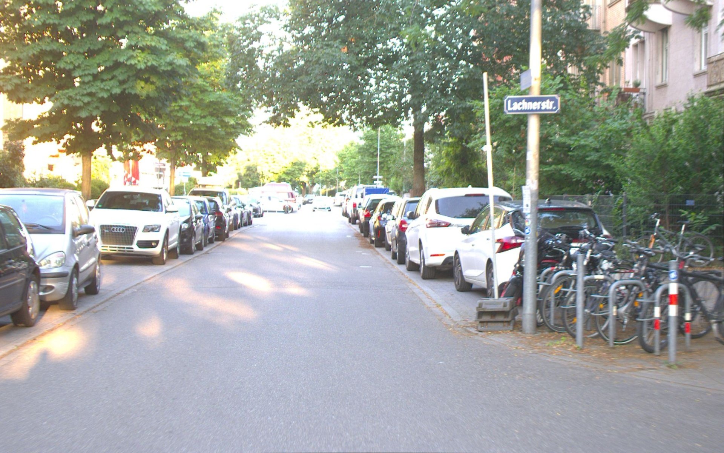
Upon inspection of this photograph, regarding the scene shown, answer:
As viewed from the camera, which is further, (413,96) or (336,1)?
(336,1)

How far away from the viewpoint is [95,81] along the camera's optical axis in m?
29.9

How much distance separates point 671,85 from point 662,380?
33.3 metres

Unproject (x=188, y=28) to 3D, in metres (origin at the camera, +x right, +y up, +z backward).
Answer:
(-4.05, 4.55, -30.61)

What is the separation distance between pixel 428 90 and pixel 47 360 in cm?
2788

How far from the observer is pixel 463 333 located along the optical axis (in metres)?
14.9

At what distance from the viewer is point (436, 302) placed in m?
18.9

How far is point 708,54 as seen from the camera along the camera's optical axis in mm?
39085

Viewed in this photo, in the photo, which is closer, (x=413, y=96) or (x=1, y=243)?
(x=1, y=243)

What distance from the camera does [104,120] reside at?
105 ft

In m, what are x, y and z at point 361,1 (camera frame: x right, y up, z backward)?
(0.07, 7.18, -42.38)

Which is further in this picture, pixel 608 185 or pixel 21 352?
pixel 608 185

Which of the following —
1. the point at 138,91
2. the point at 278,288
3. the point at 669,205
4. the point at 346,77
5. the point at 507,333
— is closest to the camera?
the point at 507,333

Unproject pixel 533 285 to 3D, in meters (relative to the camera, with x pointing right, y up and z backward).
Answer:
(1.96, -0.71, -14.54)

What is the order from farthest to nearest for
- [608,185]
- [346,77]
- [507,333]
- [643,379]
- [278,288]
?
[346,77], [608,185], [278,288], [507,333], [643,379]

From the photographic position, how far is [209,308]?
17.2m

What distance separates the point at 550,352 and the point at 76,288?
21.6ft

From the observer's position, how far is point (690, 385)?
11.2 m

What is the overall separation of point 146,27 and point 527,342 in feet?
59.6

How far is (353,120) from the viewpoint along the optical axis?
149ft

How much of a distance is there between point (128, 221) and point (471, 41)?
14.1m

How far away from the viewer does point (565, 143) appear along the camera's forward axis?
1289 inches

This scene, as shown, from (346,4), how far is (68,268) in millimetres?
25514
